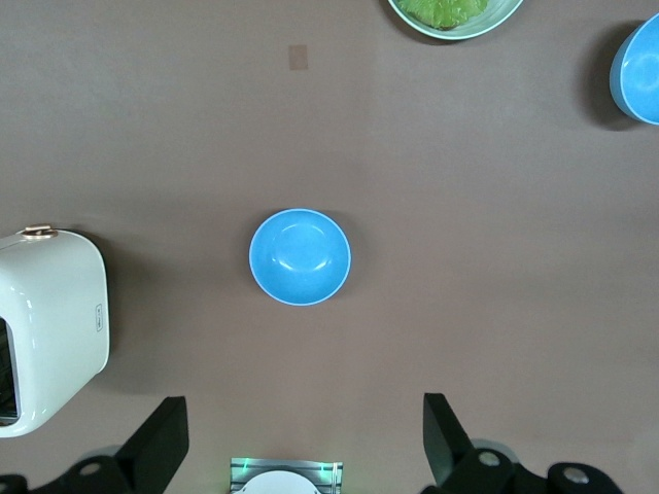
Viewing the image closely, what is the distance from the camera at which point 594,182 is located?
1.846ft

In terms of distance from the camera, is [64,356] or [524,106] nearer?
[64,356]

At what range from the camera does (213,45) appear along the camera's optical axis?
0.509m

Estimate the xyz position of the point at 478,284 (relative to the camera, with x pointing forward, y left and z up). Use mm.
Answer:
(602, -220, -50)

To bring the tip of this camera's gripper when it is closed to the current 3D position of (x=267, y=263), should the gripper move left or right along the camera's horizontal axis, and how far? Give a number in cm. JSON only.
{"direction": "left", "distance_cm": 8.1}

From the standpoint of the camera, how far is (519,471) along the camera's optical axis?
0.102 meters

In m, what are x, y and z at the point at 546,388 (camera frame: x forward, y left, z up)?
(0.651, -0.351, -0.226)

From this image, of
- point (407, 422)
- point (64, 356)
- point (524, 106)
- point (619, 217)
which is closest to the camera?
point (64, 356)

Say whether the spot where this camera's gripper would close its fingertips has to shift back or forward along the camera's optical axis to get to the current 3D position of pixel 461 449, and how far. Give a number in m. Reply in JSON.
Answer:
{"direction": "back", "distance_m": 0.051}

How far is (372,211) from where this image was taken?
571mm

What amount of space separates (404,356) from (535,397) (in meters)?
0.237

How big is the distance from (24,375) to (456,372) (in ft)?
1.927

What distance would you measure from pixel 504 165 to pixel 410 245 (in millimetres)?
171

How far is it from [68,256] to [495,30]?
623 millimetres

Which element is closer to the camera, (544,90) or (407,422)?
(544,90)

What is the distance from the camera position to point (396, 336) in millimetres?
623

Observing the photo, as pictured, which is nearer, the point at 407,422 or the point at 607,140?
the point at 607,140

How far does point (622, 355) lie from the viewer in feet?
2.091

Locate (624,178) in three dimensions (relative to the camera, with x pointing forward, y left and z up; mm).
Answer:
(562, -415, 104)

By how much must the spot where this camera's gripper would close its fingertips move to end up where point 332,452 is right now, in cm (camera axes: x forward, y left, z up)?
(51.5, -0.9, -28.1)

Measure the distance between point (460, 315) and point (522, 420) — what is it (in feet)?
0.751

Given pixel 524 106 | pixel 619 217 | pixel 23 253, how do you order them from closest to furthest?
pixel 23 253
pixel 524 106
pixel 619 217

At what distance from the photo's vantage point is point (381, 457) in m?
0.684

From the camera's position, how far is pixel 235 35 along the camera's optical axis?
1.662 ft

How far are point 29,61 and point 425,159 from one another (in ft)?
1.753

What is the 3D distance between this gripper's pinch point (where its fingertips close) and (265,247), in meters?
0.400

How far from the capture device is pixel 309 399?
652 mm
